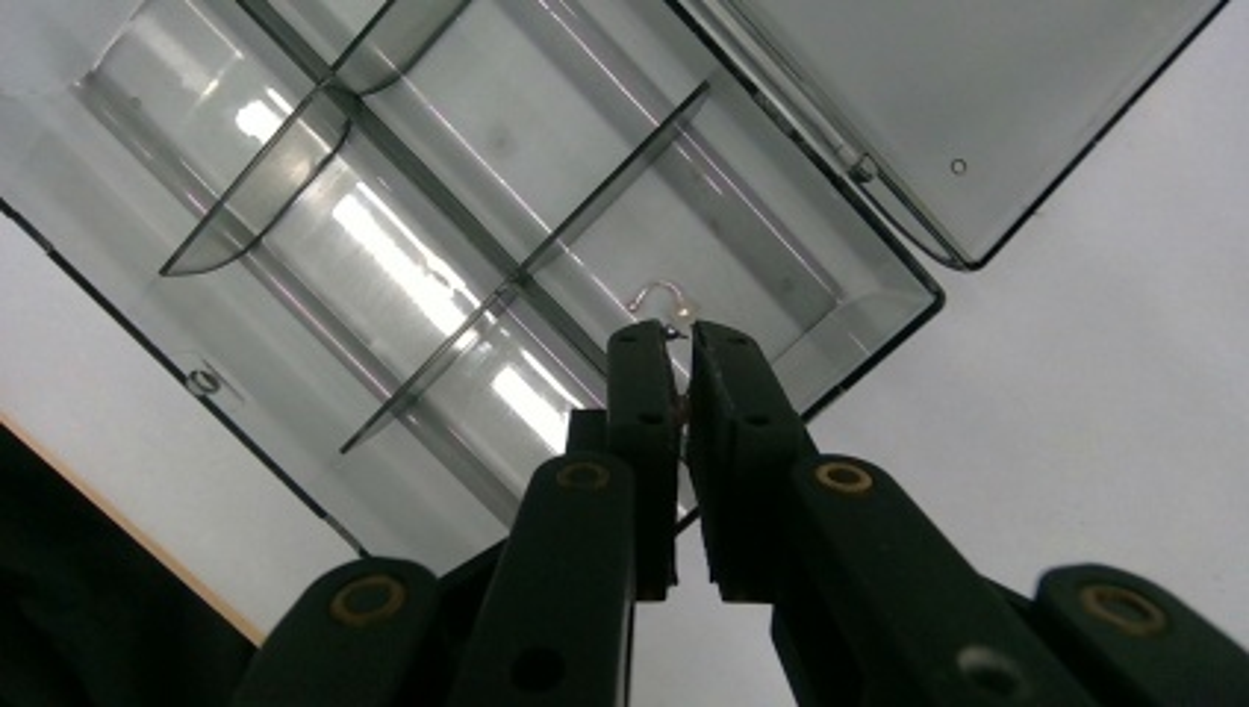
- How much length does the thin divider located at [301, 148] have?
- ~58 millimeters
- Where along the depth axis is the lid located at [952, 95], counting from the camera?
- ~150 millimeters
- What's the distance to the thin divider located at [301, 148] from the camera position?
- ~153 millimeters
